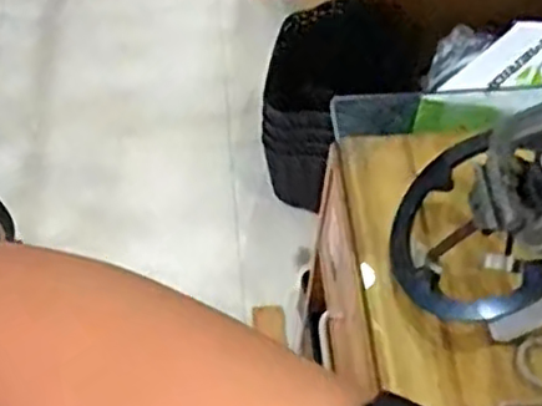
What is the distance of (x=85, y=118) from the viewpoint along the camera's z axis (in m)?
1.79

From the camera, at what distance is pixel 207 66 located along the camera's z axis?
6.361 ft

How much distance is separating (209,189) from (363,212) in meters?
1.05

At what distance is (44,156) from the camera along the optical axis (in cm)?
175.2

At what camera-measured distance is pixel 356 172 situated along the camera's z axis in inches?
33.47

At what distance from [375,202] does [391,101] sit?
0.21 m

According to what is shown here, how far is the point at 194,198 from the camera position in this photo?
1843mm

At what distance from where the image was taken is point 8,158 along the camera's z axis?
1.74 metres

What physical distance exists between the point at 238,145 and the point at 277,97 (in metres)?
0.27

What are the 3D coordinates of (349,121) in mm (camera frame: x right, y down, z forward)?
(94, -100, 958)

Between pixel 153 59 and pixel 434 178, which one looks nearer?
pixel 434 178

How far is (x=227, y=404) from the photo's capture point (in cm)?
25.9

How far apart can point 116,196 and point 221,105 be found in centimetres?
33.9

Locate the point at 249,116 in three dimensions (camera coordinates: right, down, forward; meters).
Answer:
(-0.055, -0.218, 1.941)

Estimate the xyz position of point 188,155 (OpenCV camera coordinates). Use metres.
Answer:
(-0.198, -0.115, 1.839)

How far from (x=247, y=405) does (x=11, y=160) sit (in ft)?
5.27

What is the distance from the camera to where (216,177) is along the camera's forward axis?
6.072 feet

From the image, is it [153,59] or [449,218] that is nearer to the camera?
[449,218]

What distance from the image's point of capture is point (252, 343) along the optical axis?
264 millimetres

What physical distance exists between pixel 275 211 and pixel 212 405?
4.705ft
